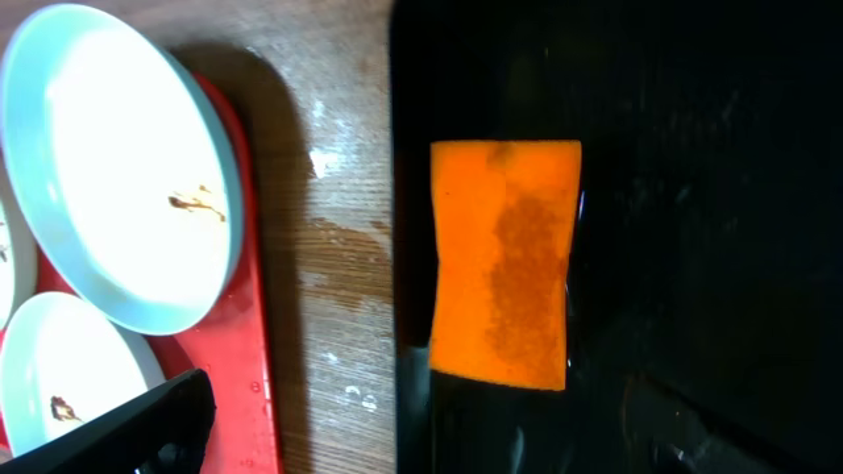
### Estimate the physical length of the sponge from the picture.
about 94 millimeters

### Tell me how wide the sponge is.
about 48 millimeters

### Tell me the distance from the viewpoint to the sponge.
about 160 millimeters

